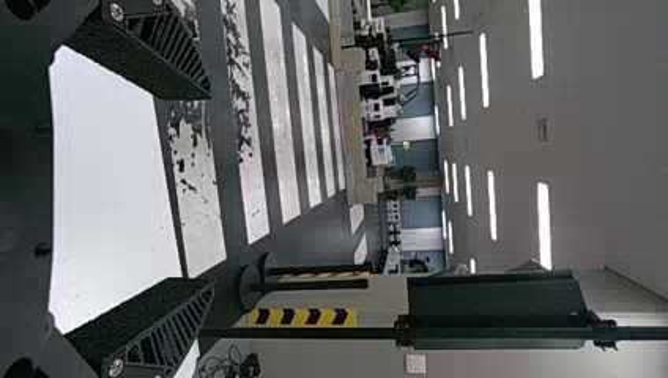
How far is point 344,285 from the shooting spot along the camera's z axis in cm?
230.2

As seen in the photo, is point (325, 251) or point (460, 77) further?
point (460, 77)

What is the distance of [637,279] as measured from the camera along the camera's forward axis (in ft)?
7.623

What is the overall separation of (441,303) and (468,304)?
113 mm

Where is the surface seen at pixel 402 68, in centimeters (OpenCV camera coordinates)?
(214.5, -405.1, 1161.0)

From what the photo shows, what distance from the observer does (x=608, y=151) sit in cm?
253.3

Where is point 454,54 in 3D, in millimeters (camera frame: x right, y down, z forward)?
(2937, -3405, 8696)

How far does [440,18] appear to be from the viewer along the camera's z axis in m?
10.618

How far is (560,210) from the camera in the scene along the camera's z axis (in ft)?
11.205

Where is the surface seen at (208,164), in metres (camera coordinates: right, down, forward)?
(-0.815, -0.143, 2.133)

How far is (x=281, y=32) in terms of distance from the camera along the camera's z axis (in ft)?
11.954

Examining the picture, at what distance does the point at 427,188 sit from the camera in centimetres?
1450.9

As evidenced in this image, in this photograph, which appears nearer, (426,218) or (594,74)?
(594,74)

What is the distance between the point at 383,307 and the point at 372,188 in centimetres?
451.1

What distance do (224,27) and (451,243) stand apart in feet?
36.407

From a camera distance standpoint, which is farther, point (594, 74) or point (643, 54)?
point (594, 74)

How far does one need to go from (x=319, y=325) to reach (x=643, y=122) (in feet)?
8.112

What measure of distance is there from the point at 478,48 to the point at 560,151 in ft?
12.233

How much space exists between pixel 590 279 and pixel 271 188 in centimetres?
260.2

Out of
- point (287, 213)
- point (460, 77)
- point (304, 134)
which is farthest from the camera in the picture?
point (460, 77)

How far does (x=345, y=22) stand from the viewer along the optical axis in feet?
23.818

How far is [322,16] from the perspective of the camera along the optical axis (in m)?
5.628

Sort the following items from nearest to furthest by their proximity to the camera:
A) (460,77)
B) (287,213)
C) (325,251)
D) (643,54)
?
(643,54)
(287,213)
(325,251)
(460,77)
